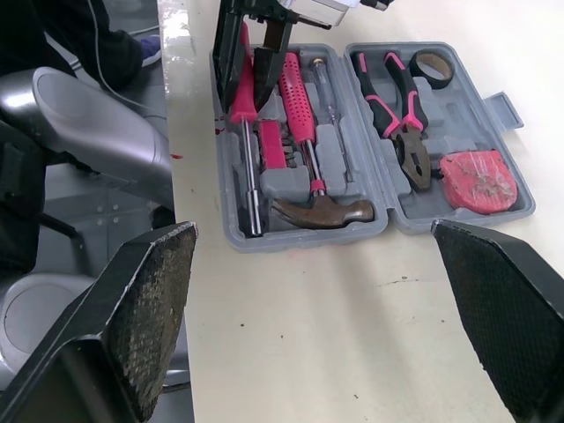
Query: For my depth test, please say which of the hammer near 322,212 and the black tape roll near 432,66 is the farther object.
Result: the black tape roll
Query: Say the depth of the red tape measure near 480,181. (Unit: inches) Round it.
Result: roughly 11 inches
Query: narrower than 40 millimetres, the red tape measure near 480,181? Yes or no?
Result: no
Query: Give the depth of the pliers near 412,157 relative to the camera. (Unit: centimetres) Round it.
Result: roughly 28 centimetres
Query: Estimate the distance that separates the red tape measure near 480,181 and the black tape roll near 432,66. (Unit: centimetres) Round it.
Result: roughly 13 centimetres
